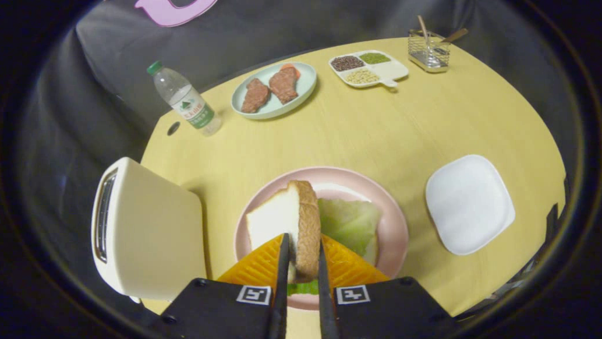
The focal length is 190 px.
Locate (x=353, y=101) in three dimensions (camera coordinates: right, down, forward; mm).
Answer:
(100, -150, 338)

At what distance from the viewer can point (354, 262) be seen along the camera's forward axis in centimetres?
9.8

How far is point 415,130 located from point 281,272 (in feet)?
0.987

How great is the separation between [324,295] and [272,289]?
0.024 m

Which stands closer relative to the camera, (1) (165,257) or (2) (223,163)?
(1) (165,257)

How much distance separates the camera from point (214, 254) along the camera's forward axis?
25.4cm

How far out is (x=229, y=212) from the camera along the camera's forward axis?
286 millimetres

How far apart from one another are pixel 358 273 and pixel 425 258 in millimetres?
162

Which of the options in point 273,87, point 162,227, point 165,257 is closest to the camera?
point 165,257

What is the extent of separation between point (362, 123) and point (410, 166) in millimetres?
118

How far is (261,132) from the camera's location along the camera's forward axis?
0.359 meters

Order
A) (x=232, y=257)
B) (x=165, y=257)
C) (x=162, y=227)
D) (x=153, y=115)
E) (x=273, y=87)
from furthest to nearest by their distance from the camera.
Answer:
(x=153, y=115)
(x=273, y=87)
(x=232, y=257)
(x=162, y=227)
(x=165, y=257)

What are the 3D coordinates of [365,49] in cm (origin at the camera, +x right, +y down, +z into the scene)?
(19.7, -41.9, 44.7)

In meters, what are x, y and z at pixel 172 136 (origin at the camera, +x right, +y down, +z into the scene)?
(-0.385, -0.107, 0.470)

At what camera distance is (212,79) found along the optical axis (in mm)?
616

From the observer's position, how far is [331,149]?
0.295 metres

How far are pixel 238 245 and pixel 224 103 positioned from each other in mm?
430

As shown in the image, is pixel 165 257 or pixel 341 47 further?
pixel 341 47

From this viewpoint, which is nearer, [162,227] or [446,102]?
[162,227]

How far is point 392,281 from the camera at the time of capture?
6.6 cm

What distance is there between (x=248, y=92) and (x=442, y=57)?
1.634 feet

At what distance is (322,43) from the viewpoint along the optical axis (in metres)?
0.551

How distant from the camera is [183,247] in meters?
0.210
